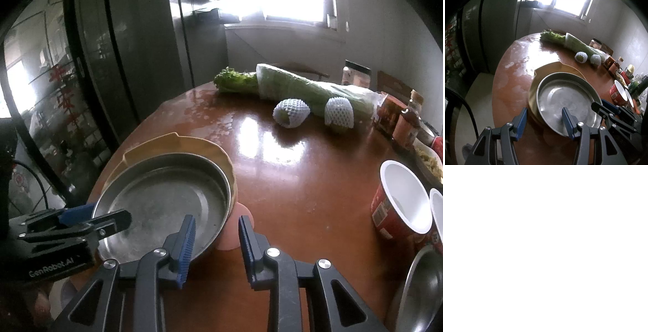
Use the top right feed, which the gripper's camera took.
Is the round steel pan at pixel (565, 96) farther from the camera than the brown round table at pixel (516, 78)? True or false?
false
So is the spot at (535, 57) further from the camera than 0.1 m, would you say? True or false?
true
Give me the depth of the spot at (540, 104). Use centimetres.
Looks like 13 cm.
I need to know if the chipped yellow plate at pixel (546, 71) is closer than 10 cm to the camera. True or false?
false
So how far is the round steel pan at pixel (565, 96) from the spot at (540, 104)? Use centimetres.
It's about 6 cm.
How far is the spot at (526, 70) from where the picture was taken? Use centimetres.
Roughly 21 cm.
